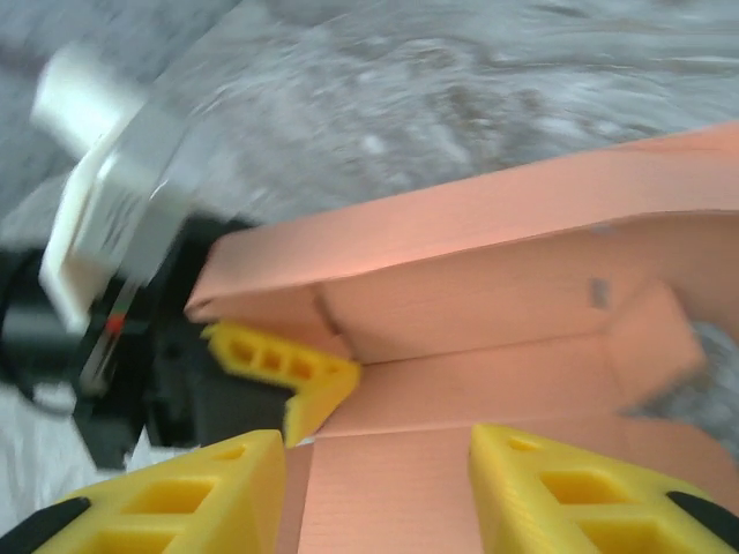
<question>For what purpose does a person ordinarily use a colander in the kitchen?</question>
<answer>A colander is ordinarily used to drain water from foods such as cooked pasta or washed vegetables.</answer>
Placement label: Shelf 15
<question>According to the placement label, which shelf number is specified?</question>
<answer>The label specifies shelf 15.</answer>
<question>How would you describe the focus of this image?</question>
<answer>The image is somewhat blurred, particularly around the machinery on the left and the background surface.</answer>
<question>Based on this photo, what's the distance between the point at (688, 102) and the box located at (519, 287)? Give it in m. Answer in JSON.</question>
<answer>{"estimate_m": 0.241}</answer>
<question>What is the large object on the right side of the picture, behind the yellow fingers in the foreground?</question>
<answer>It is an open, orange-brown cardboard box.</answer>
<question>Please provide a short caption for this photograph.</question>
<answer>Robot grippers at an open cardboard box</answer>
